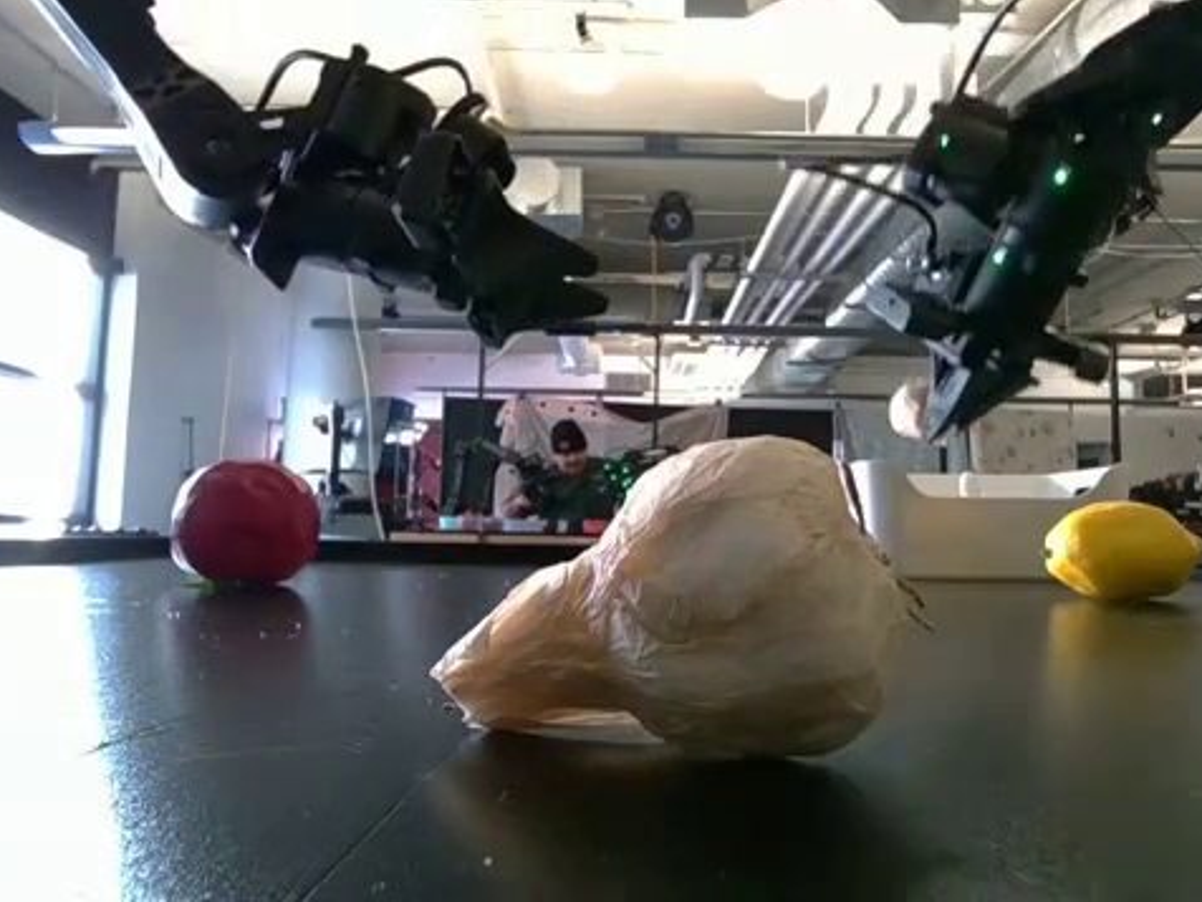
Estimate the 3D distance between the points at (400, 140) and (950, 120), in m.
0.372
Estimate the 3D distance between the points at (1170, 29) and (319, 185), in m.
0.511
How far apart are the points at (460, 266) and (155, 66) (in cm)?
21.5
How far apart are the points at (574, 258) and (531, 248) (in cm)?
2.5
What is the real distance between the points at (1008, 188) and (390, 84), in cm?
41.4
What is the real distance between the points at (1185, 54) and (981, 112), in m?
0.123
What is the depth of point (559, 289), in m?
0.532
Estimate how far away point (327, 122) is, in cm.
51.5
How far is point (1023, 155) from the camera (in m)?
0.546
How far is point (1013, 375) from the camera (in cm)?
56.9
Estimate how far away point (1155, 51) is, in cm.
48.0
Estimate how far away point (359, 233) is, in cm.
49.5
